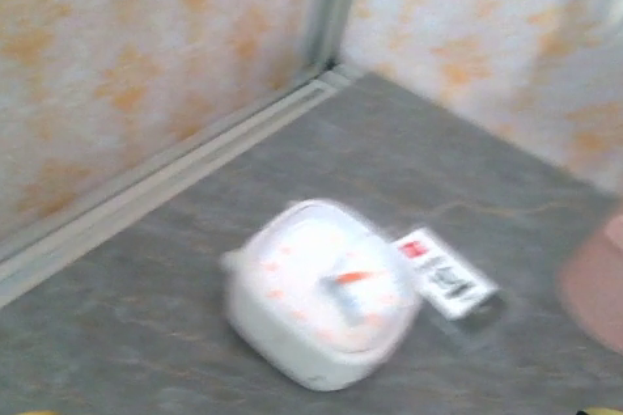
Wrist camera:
Judging by the photo, is the white round timer located at (321, 293) more to the left or more to the right than the small card located at (445, 276)?
(A) left
(B) right
(A) left
Is the white round timer located at (321, 293) too wide for gripper fingers that max out at 67 millimeters?
(A) Yes
(B) No
(A) Yes
